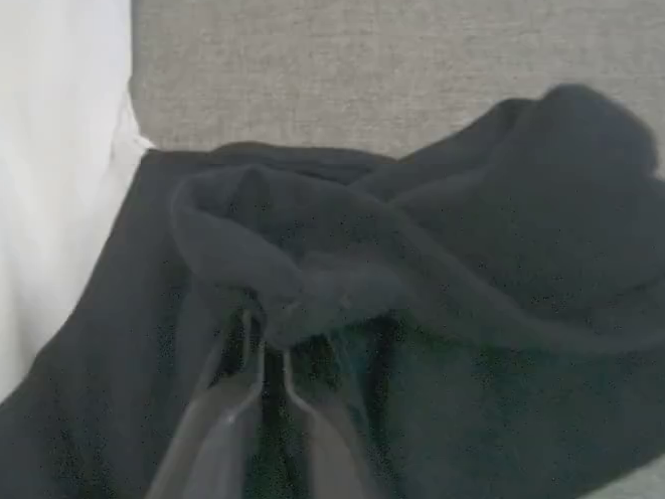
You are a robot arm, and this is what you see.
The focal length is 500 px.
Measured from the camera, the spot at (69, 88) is 139 millimeters away.
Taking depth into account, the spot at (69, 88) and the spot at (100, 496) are 113 millimeters apart.
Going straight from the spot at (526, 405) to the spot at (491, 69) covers 98 millimeters.
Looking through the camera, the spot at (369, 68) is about 155 millimeters away.
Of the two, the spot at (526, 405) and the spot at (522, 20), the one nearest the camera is the spot at (526, 405).
